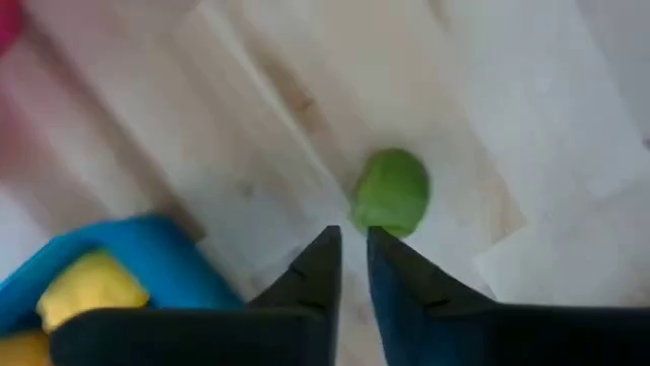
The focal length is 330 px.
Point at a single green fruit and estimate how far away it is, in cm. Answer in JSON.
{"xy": [391, 191], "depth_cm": 17.2}
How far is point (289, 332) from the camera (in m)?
0.035
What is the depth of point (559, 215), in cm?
21.6
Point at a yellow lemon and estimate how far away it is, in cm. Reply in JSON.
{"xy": [90, 288], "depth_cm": 16.0}
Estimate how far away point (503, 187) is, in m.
0.211
